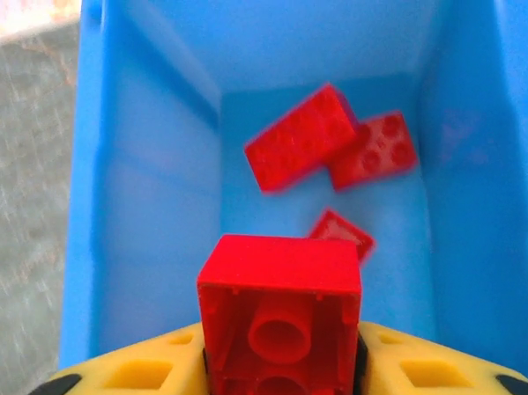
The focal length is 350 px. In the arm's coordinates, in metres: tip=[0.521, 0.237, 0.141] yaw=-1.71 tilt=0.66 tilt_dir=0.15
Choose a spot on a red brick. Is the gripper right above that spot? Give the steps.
Red brick: pixel (281, 331)
Going straight down, the gripper lands at: (287, 337)
Error right in the image ≈ 0.003 m
Error up in the image ≈ 0.005 m
Image right, in the arm's axes = (cos(yaw), sin(yaw)) = (cos(-1.71), sin(-1.71)) = (-0.139, -0.990)
Image up, in the arm's axes = (-sin(yaw), cos(yaw)) = (0.990, -0.139)
Move = error right × image right + error up × image up = 0.003 × (-0.139, -0.990) + 0.005 × (0.990, -0.139) = (0.005, -0.004) m
New position = tip + move = (0.521, 0.237) + (0.005, -0.004) = (0.526, 0.233) m
Distance to move = √(0.005² + (-0.004)²) = 0.006 m
Lined up (within 0.02 m)? 0.006 < 0.02, so yes
